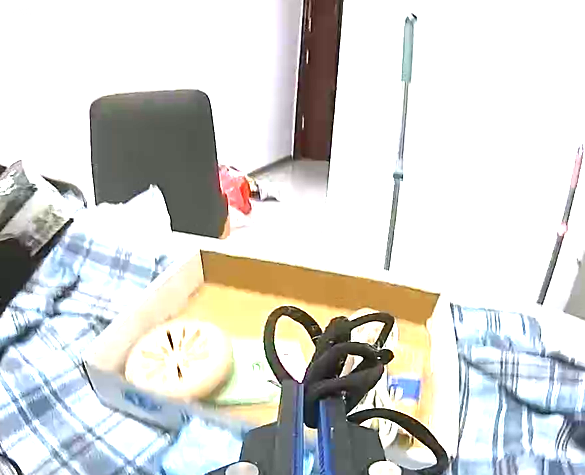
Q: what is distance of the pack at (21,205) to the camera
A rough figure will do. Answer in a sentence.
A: Measured from the camera, the pack at (21,205) is 111 millimeters away.
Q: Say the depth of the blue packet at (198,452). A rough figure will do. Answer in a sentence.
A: The z-distance from the camera to the blue packet at (198,452) is 193 millimeters.
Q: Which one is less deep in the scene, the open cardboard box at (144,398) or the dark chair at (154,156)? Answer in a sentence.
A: The nearer to the camera, of the open cardboard box at (144,398) and the dark chair at (154,156), is the open cardboard box.
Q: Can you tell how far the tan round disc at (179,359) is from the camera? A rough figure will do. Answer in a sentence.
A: Relative to the camera, the tan round disc at (179,359) sits at a depth of 269 millimeters.
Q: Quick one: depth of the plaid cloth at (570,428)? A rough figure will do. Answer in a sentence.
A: Judging by eye, the plaid cloth at (570,428) is 231 millimeters from the camera.
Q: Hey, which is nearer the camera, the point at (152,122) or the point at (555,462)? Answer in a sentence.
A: Of the two, the point at (152,122) and the point at (555,462), the one nearest the camera is the point at (555,462).
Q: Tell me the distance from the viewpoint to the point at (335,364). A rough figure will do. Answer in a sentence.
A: In camera coordinates, the point at (335,364) has a depth of 122 millimeters.
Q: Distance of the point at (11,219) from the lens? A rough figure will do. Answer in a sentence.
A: The point at (11,219) is at a depth of 110 millimeters.
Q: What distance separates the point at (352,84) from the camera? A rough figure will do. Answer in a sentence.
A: From the viewpoint of this photo, the point at (352,84) is 1324 millimeters away.
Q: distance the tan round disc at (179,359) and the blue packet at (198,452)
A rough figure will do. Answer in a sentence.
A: distance from the tan round disc at (179,359) to the blue packet at (198,452) is roughly 86 millimeters
